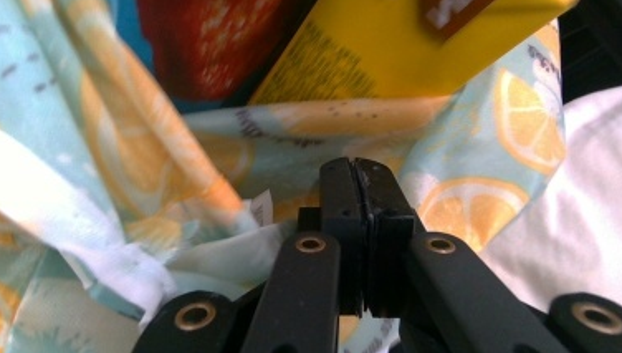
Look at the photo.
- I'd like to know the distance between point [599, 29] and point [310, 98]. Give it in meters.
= 0.409
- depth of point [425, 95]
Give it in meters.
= 0.093
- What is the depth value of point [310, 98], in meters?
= 0.103
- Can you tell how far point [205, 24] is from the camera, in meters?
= 0.089
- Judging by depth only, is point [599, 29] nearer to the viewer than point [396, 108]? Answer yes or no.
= No
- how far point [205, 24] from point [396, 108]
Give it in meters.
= 0.053
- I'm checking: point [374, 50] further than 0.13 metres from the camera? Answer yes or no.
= No
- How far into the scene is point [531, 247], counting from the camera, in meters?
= 0.181
